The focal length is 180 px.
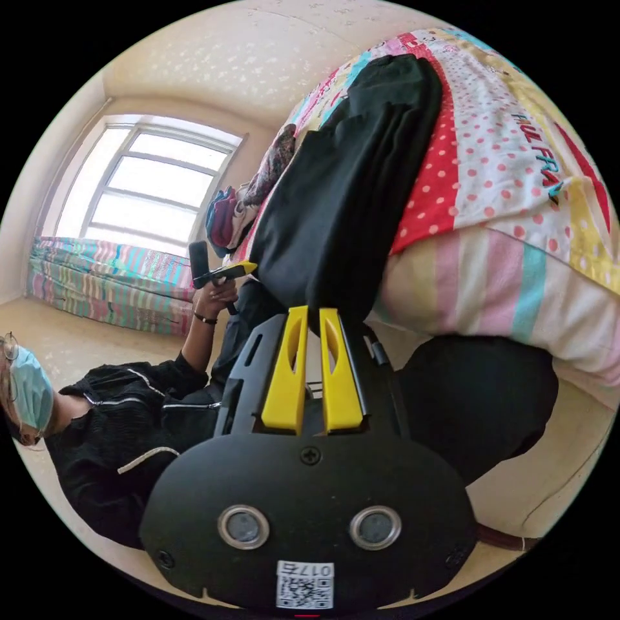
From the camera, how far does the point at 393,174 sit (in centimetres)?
12.5

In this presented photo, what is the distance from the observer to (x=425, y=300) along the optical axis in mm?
139

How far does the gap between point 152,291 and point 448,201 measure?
1.612 m

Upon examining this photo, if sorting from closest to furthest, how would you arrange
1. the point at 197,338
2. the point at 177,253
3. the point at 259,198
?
the point at 197,338
the point at 259,198
the point at 177,253

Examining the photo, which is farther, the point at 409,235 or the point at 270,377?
the point at 409,235

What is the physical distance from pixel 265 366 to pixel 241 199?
2.930ft

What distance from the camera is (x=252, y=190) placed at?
0.649m

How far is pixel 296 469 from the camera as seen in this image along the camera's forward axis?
40 millimetres

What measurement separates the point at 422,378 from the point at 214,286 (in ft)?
1.324

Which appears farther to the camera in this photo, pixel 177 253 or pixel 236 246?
pixel 177 253

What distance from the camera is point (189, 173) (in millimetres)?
1233

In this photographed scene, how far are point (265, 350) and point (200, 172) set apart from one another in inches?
85.78

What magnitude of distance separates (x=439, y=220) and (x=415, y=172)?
0.065 m

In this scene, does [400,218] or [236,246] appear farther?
[236,246]

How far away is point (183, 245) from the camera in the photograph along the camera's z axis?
1412 millimetres

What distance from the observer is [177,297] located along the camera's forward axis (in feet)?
3.920

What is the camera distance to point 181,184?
4.025ft

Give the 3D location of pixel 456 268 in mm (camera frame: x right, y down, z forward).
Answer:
(110, -34, 104)

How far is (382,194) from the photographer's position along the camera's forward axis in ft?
0.428

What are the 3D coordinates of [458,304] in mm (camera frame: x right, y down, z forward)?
(118, -8, 113)

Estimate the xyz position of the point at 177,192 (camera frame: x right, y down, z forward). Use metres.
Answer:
(-1.290, -1.201, 1.227)

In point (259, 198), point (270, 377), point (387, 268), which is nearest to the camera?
point (270, 377)
